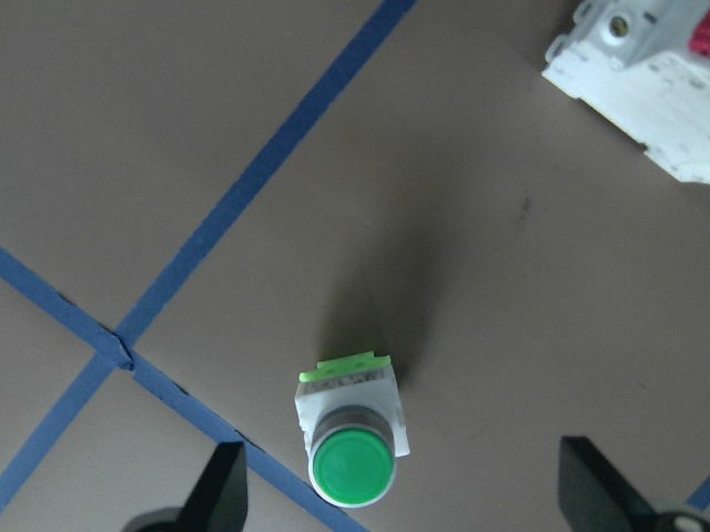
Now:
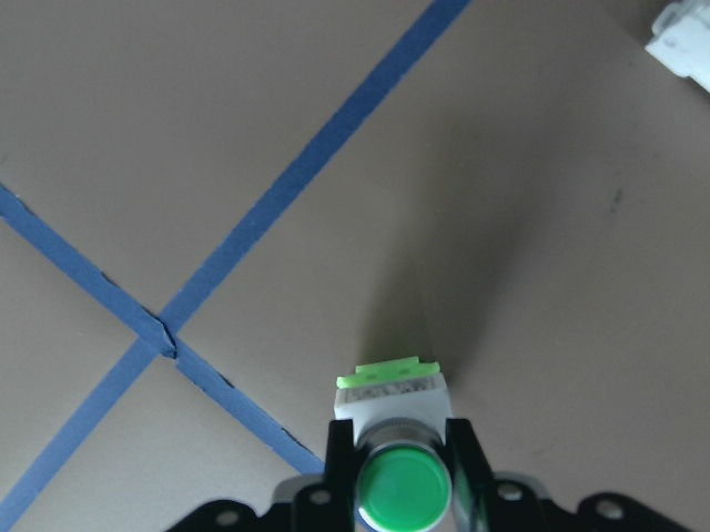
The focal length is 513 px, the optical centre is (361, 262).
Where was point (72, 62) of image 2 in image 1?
[24, 99]
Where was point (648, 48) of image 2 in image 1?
[544, 73]
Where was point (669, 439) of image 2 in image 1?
[586, 419]
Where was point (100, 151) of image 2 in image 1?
[53, 180]
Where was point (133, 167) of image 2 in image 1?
[85, 194]
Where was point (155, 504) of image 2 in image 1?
[119, 510]
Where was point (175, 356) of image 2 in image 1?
[132, 368]
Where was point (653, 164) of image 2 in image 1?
[555, 175]
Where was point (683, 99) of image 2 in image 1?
[577, 117]
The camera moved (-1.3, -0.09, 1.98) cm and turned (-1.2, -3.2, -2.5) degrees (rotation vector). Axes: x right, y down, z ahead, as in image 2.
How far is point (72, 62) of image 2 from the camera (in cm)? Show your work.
Same point in image 1: (24, 99)
Lens distortion: small
Corrected for the turn = (24, 99) rotated by (1.2, 3.2, 2.5) degrees = (69, 79)
Disparity in y = 79 − 62 = 17 px
Pixels from centre = 79 − 262 = -183 px
Depth = (focal length × move down − pixels from centre × move ahead) ÷ disparity = (513 × (-0.09) − (-183) × 1.98) ÷ 17 = (-46.17 − (-362.34)) ÷ 17 = 316.17 ÷ 17 = 18.6 cm
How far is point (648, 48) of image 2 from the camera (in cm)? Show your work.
Same point in image 1: (544, 73)
Lens distortion: small
Corrected for the turn = (544, 73) rotated by (1.2, 3.2, 2.5) degrees = (587, 65)
Disparity in x = 587 − 648 = -61 px
Pixels from centre = 587 − 361 = 226 px
Depth = (focal length × move right − pixels from centre × move ahead) ÷ disparity = (513 × (-1.3) − 226 × 1.98) ÷ (-61) = (-666.9 − 447.48) ÷ (-61) = -1114.38 ÷ (-61) = 18.3 cm
